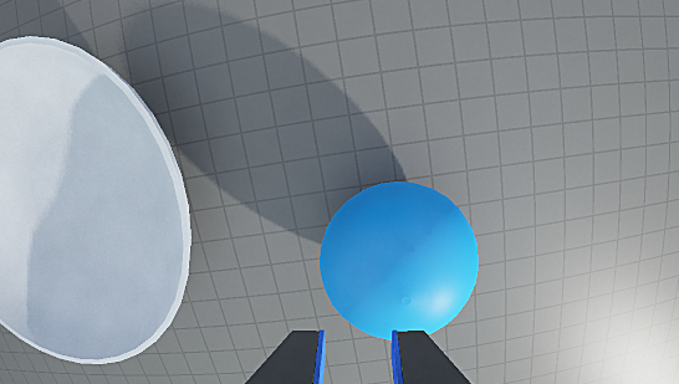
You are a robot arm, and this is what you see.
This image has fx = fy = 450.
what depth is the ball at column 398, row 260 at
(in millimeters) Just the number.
155
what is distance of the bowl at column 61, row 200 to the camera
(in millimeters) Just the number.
219
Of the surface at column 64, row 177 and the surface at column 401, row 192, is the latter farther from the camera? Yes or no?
No
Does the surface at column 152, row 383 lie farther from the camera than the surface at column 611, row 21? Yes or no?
Yes
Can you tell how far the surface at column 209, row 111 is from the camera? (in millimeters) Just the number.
207
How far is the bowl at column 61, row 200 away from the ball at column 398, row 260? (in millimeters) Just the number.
187
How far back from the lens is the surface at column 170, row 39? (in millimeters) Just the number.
197
